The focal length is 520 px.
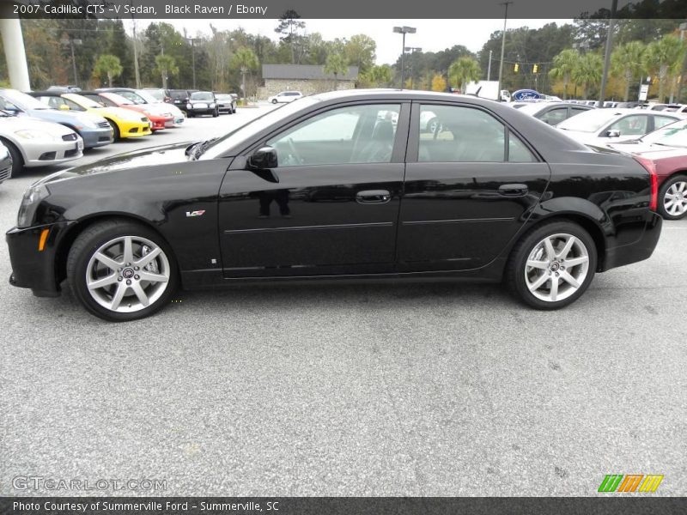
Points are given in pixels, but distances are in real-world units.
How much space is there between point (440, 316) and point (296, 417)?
1.63 meters

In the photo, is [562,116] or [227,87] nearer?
[562,116]

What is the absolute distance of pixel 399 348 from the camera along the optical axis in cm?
336

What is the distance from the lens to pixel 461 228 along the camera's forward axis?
3.77 meters

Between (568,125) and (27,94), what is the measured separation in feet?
40.6

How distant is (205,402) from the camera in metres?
2.72

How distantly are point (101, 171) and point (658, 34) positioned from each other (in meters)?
81.1

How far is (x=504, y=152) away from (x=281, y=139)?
1634mm

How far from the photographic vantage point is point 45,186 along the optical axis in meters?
3.59

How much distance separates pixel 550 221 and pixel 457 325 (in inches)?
42.3

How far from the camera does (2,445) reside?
236 centimetres

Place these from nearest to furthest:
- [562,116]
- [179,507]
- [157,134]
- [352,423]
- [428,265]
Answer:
[179,507] → [352,423] → [428,265] → [562,116] → [157,134]

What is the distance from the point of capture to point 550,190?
12.5 feet

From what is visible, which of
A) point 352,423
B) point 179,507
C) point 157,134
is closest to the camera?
point 179,507

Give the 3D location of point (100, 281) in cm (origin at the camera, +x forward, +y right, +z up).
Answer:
(351, -165, -16)

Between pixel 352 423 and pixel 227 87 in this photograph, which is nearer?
pixel 352 423

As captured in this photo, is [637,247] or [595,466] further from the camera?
[637,247]

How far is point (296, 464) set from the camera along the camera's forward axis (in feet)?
7.50

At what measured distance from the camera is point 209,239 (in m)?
3.55

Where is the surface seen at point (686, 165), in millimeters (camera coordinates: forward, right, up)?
(7078, 4682, 1260)

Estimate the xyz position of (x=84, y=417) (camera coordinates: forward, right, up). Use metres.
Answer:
(2.57, -1.28, -0.79)

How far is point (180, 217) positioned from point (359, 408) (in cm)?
177

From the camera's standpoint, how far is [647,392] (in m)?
2.90
